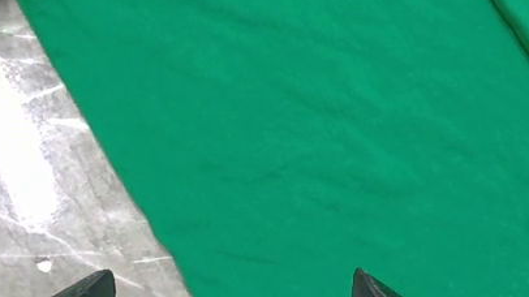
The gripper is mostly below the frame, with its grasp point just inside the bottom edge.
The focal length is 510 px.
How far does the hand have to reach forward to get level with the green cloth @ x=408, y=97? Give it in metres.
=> 0.179
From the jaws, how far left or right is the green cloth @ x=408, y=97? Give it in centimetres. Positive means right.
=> +10.2
